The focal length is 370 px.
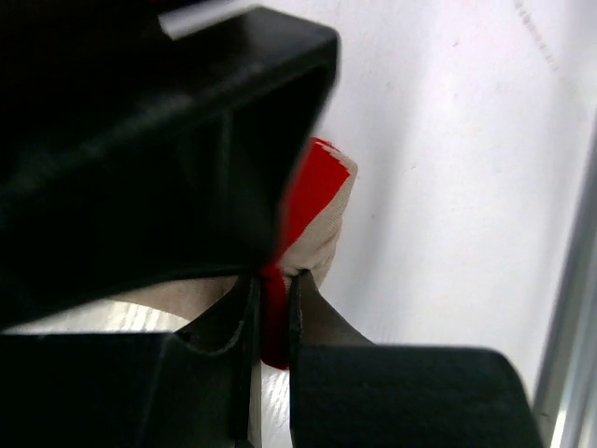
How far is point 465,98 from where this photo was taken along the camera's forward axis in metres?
0.179

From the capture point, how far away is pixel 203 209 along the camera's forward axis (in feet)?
0.262

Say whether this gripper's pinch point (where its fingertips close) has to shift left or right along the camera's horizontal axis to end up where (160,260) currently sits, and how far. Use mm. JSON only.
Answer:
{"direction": "left", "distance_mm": 23}

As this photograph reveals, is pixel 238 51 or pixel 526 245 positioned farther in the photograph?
pixel 526 245

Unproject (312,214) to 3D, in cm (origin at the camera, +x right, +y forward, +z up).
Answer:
(0.5, 12.7, 0.4)

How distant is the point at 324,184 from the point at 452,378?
0.329 ft

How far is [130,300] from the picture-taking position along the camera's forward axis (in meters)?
0.147

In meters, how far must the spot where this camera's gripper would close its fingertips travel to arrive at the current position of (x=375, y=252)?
0.047

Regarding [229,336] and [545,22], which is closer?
[229,336]

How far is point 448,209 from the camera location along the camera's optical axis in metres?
0.177

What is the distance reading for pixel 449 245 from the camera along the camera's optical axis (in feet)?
0.580

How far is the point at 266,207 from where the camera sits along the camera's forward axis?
0.317ft

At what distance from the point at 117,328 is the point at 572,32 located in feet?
0.871

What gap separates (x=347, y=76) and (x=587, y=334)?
0.182 meters

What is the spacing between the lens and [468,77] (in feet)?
0.588

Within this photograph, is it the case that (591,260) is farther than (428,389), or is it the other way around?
(591,260)

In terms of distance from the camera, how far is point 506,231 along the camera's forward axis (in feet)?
0.601

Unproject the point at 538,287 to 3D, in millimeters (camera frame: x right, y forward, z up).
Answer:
(125, 187, -31)

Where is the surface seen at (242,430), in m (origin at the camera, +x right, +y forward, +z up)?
(-0.010, 0.067, -0.038)

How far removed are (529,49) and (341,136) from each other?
113 millimetres

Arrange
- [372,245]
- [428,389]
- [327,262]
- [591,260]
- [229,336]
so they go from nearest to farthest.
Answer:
[428,389] < [229,336] < [327,262] < [372,245] < [591,260]

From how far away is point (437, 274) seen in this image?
0.176 meters

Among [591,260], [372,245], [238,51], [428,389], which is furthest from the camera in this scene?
[591,260]

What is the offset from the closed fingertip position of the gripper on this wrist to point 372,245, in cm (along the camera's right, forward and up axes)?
(4.1, 2.0, 0.9)

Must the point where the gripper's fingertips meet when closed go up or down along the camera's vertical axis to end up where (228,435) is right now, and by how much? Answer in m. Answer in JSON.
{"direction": "down", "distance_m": 0.017}

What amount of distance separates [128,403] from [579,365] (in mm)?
235

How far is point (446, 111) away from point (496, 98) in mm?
30
